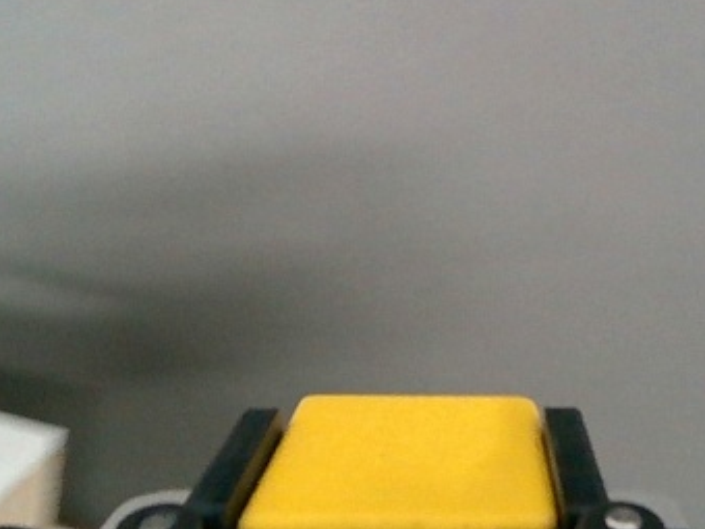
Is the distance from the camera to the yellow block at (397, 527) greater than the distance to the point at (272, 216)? no
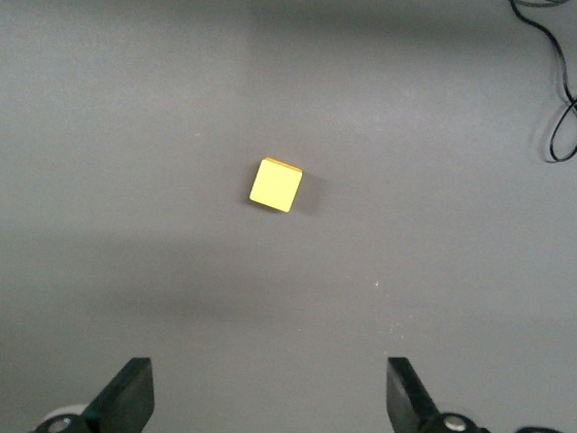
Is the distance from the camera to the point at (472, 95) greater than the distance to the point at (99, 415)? yes
